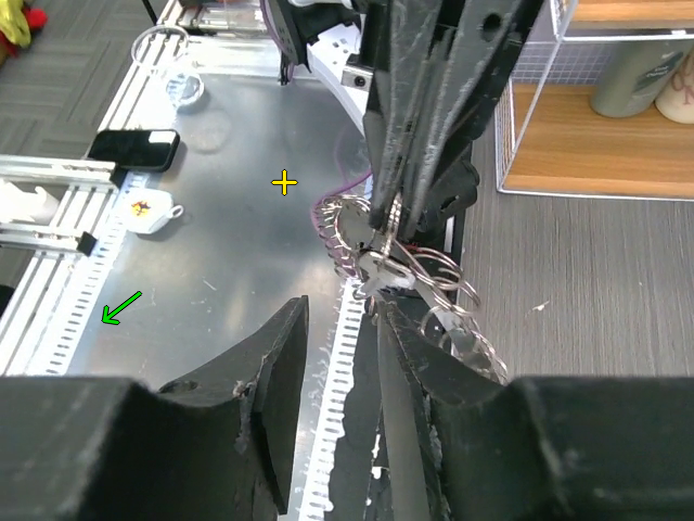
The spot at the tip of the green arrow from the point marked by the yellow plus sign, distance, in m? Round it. 0.31
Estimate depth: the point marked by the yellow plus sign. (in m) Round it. 0.62
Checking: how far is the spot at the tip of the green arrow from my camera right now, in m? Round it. 0.56
